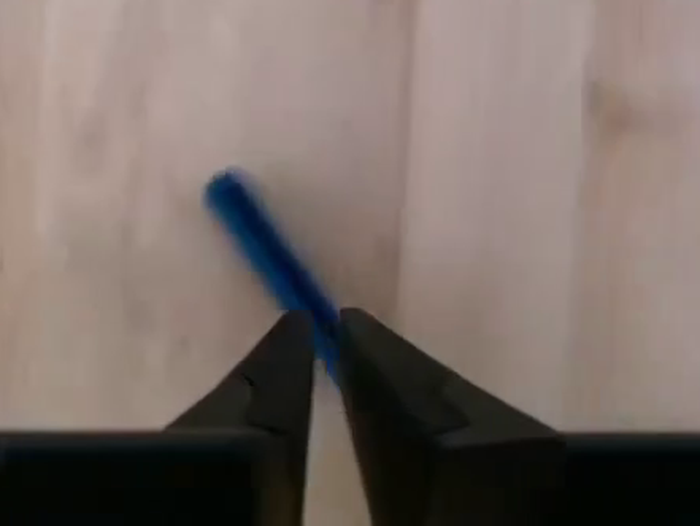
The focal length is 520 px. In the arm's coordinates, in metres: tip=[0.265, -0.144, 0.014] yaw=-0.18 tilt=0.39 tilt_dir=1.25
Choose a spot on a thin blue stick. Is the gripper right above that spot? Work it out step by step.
Thin blue stick: pixel (264, 243)
Where the gripper would land: (315, 323)
Error right in the picture: about -0.014 m
Error up in the picture: about 0.019 m
Picture right, in the arm's axes = (cos(yaw), sin(yaw)) = (cos(-0.18), sin(-0.18)) = (0.984, -0.179)
Picture up, in the arm's axes = (-sin(yaw), cos(yaw)) = (0.179, 0.984)
Move = error right * picture right + error up * picture up = -0.014 * (0.984, -0.179) + 0.019 * (0.179, 0.984) = (-0.010, 0.021) m
Target = tip + move = (0.265, -0.144) + (-0.010, 0.021) = (0.255, -0.123) m
Length of the move = sqrt((-0.010)^2 + 0.021^2) = 0.023 m
Lined up (within 0.02 m)? 0.023 >= 0.02, so no
